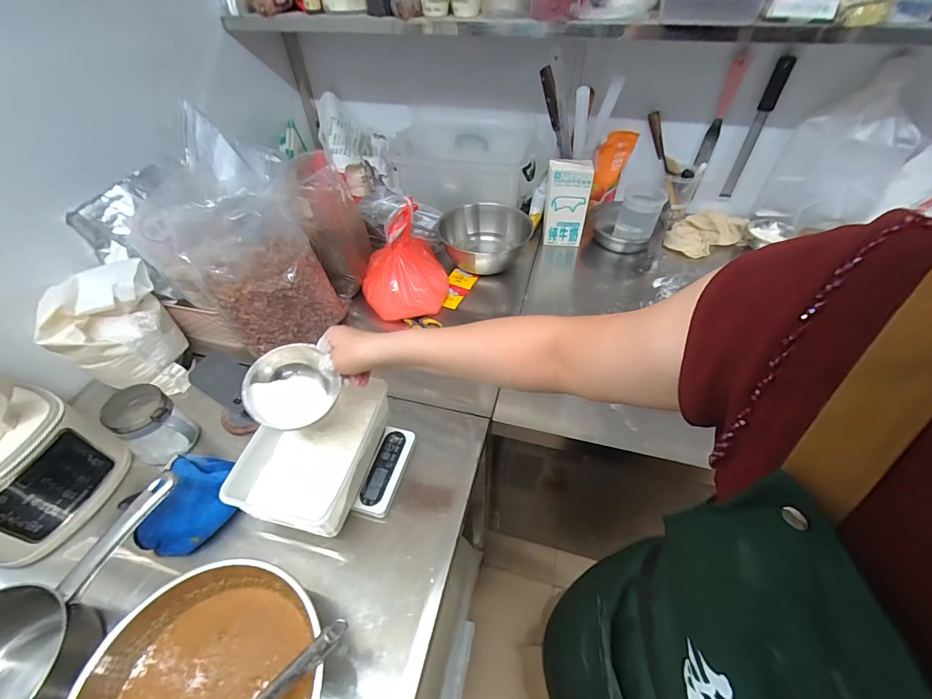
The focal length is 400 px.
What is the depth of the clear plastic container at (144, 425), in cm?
59.8
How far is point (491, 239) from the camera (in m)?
0.909
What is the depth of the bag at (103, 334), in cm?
68.4
